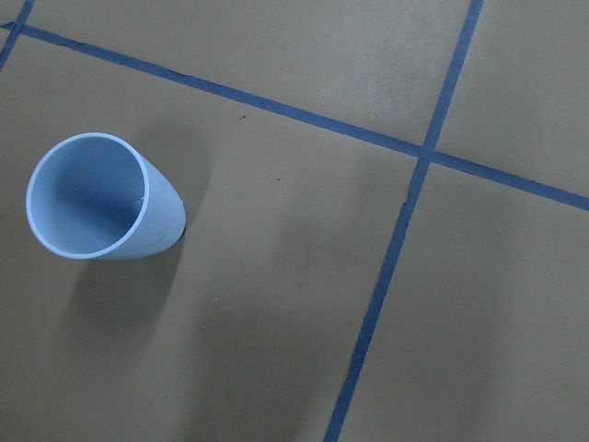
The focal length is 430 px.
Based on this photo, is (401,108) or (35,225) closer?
(35,225)

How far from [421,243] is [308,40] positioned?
0.666ft

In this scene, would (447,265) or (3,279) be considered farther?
(3,279)

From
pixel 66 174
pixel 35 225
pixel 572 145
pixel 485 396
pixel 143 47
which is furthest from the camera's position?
pixel 143 47

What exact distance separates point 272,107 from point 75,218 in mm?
181

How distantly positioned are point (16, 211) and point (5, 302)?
0.079 m

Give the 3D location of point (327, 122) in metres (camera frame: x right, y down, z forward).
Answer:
(0.027, -0.083, 0.364)

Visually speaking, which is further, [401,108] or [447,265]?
[401,108]

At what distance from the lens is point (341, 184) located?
0.354m

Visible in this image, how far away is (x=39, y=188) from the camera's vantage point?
27.2 centimetres

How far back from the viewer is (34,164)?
38.0cm

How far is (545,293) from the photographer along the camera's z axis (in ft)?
1.073

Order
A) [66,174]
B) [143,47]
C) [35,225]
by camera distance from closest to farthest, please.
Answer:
[35,225], [66,174], [143,47]

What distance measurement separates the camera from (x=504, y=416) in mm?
315

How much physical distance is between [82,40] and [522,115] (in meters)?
0.398

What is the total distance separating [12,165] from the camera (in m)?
0.381

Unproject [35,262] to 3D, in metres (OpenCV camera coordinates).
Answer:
(-0.223, 0.037, 0.364)

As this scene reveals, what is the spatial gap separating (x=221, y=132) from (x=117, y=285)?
15.7 cm

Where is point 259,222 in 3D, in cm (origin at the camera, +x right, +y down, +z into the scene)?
(-3.0, 0.2, 35.4)

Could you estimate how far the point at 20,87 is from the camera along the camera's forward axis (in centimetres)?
39.3

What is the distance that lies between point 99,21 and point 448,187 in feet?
1.151

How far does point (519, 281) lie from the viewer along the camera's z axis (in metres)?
0.330

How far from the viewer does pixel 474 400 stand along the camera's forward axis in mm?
319
